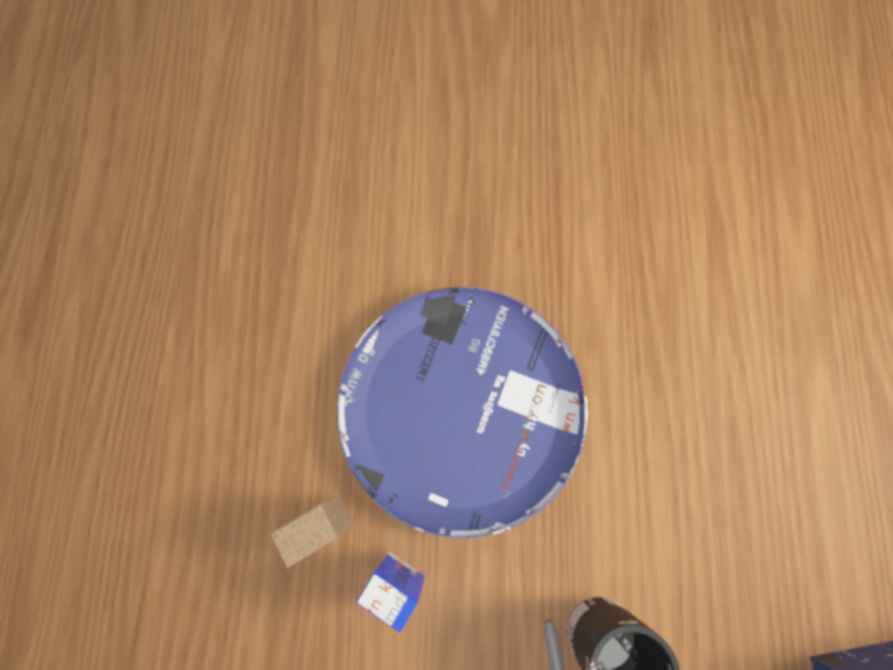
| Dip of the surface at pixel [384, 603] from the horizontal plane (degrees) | 0 |
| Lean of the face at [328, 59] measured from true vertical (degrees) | 90 |
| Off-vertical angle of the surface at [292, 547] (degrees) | 90 |
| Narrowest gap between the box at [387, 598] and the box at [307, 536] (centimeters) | 3.0 |
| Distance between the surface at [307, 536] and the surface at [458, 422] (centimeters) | 13.0 |
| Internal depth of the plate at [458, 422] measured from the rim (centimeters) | 1.5 |
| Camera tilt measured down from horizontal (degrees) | 77 |
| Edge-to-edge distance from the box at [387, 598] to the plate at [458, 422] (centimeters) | 2.4 |
